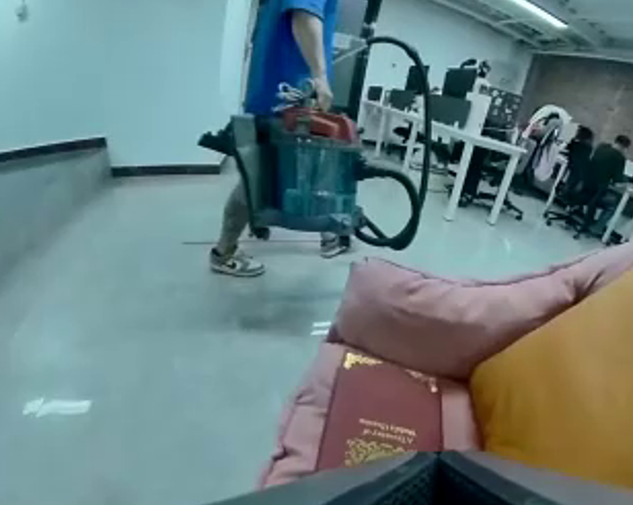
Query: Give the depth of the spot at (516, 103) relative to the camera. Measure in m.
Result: 2.02m
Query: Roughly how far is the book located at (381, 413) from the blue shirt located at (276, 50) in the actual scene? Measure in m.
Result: 1.21m
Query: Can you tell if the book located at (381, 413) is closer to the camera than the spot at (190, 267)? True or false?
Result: true
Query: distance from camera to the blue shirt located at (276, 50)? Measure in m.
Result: 1.10m
